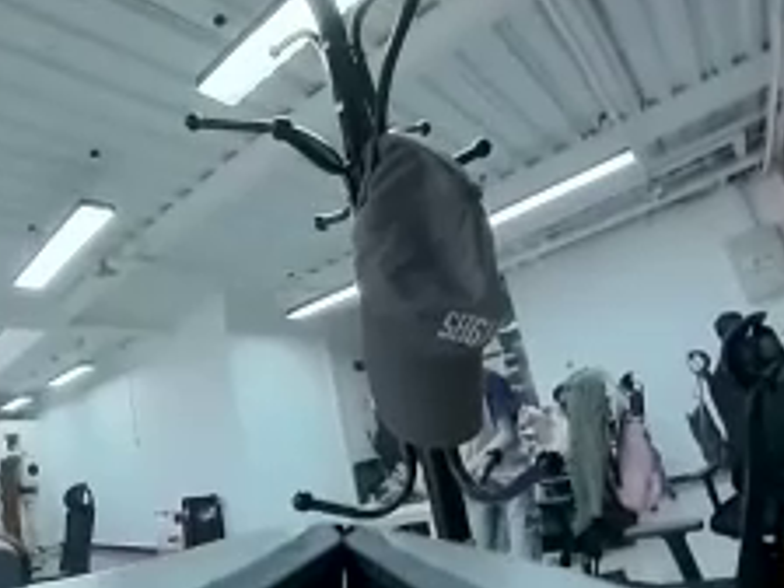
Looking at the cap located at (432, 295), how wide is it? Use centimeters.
11.4 cm
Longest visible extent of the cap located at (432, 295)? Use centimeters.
26.5 cm
